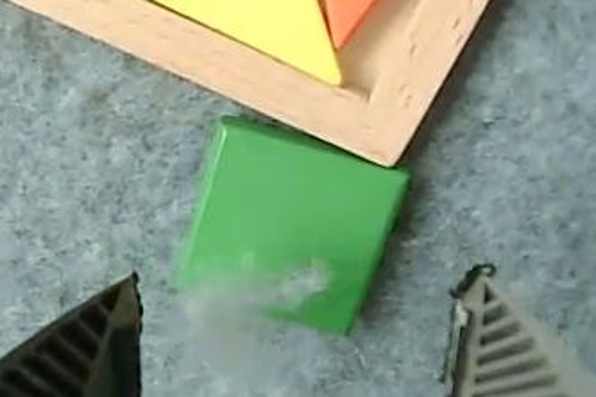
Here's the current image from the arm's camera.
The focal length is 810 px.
Question: Can you tell whether the green square is broader than 1 centimeter?
Answer: Yes

Question: please estimate depth for the green square
Measure in centimeters.
Answer: About 14.6 centimeters

